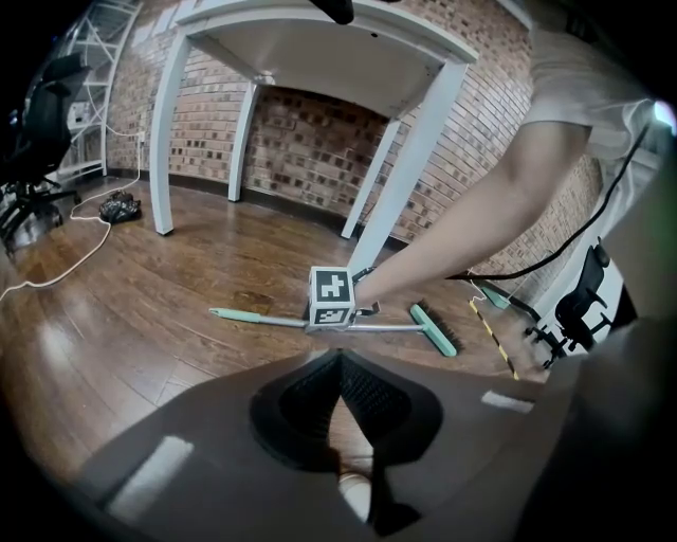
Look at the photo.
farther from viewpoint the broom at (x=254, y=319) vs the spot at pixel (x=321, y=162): the spot at pixel (x=321, y=162)
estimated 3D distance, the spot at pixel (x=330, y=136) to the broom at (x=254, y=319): 90.2 cm
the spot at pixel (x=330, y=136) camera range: 69.0 cm
